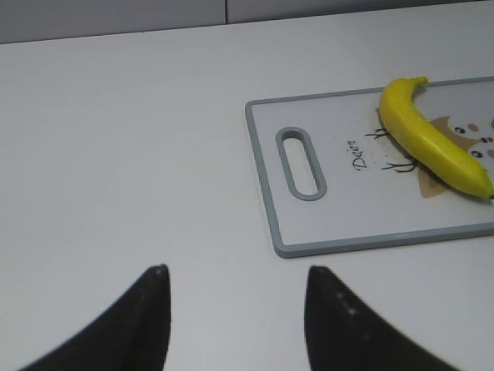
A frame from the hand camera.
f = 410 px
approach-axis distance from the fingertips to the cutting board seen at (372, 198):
28.1 centimeters
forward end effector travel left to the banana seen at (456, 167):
27.7 centimeters
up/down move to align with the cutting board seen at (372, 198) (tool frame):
8.2 centimeters down
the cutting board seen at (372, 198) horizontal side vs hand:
right
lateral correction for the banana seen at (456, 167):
right
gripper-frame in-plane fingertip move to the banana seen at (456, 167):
21.3 centimeters right, then 4.8 centimeters down
